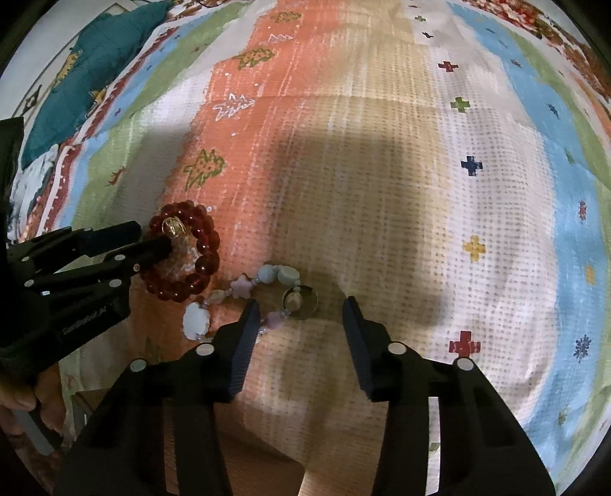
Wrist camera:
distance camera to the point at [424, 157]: 5.1 inches
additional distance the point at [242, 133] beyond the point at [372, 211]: 1.2 inches
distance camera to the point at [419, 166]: 5.1 inches
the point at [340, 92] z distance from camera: 6.1 inches
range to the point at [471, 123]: 4.8 inches
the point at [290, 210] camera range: 5.4 inches
